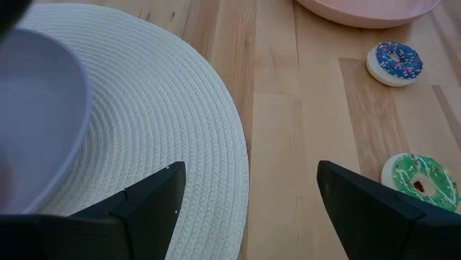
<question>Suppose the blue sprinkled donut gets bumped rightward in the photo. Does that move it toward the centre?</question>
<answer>no</answer>
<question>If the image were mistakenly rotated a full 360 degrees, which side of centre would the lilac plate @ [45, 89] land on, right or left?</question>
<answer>left</answer>
